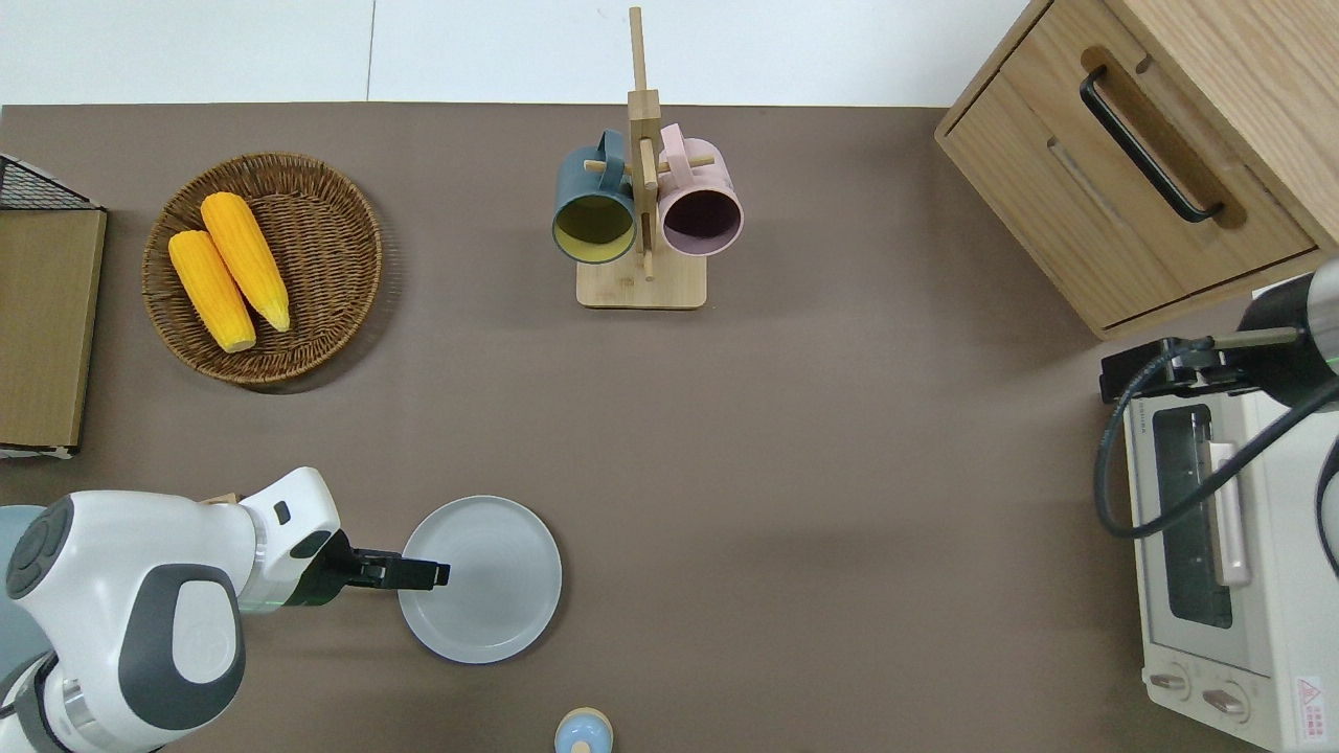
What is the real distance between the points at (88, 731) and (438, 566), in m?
0.31
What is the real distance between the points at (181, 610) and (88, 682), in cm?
6.0
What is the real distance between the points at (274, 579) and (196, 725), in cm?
12.1
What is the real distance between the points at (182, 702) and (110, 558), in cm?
10.6
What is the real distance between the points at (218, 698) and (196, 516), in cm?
13.3
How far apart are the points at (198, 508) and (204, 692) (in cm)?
13.9
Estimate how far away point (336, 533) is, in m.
0.66
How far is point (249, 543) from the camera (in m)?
0.57
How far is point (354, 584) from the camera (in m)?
0.68
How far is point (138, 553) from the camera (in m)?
0.49
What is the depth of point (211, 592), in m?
0.51
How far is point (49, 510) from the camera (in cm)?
48.5
